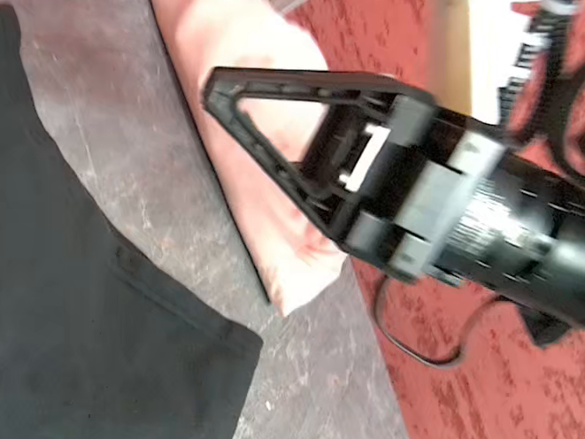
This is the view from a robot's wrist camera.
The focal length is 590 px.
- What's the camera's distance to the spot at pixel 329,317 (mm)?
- It's about 686 millimeters away.
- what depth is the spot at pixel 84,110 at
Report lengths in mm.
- Approximately 432 millimeters.
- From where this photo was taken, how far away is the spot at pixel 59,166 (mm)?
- Roughly 365 millimeters from the viewpoint.
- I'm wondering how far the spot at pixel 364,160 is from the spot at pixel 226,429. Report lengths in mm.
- The distance is about 234 millimeters.
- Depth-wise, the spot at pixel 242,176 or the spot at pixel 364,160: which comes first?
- It looks like the spot at pixel 364,160 is nearer.
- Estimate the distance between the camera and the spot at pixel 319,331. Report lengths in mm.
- It's about 653 millimeters away.
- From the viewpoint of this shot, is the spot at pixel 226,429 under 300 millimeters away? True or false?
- False
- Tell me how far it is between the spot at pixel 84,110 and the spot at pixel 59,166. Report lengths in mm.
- Around 81 millimeters, point to point.
